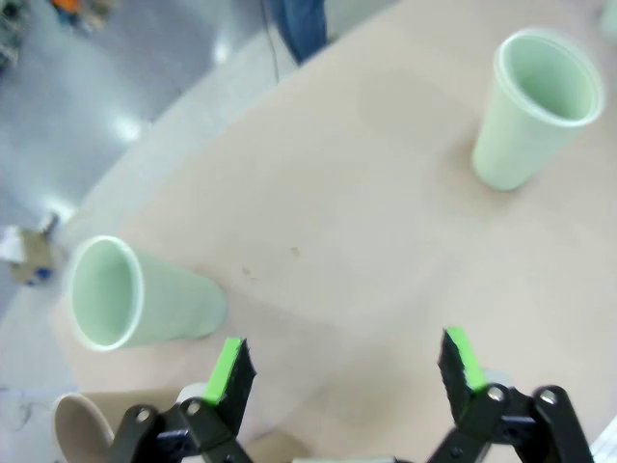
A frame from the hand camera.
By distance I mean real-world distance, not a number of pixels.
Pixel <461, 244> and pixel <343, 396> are 0.20 m apart.
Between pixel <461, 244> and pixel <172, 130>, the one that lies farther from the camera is pixel <172, 130>.
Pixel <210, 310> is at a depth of 0.34 m.
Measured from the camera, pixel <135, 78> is 1.83 m away.
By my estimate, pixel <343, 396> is 0.33 m from the camera.
